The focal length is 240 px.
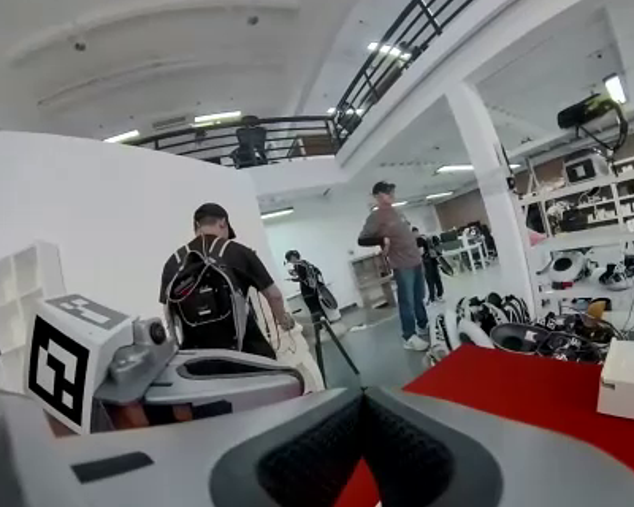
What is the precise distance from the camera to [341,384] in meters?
2.095

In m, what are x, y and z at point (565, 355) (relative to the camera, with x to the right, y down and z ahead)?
(1.516, 0.626, 0.903)

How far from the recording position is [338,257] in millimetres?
5179

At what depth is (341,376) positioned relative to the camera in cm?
225.2

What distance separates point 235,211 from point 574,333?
276.6cm

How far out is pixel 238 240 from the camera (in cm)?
188.5

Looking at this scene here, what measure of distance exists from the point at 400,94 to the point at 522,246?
6.671 ft

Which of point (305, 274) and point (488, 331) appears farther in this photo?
point (305, 274)

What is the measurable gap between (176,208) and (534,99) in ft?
14.717

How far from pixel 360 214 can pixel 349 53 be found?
3.829m

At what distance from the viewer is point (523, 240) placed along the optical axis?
1.562 m

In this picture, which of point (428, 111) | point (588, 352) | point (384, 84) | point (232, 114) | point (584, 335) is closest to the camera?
point (588, 352)

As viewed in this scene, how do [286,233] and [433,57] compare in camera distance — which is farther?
[286,233]

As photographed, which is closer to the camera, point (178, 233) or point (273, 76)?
point (178, 233)

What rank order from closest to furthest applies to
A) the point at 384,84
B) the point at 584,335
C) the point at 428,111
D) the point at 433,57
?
the point at 584,335, the point at 433,57, the point at 428,111, the point at 384,84

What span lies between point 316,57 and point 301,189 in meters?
2.971

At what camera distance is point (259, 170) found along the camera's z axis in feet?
11.836

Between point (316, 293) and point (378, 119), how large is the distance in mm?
2678

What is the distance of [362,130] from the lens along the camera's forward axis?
10.270ft

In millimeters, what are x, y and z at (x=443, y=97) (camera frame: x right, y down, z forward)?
(1146, -1570, 1921)

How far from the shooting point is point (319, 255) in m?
5.118

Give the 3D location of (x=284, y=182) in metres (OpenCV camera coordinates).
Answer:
(-0.510, -1.073, 3.676)

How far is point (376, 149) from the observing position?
3093mm
